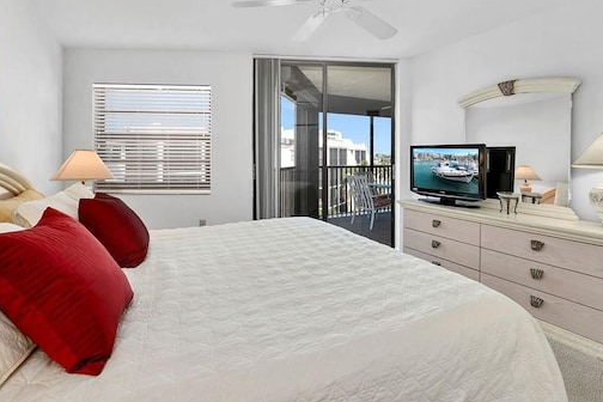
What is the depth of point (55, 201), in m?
1.706
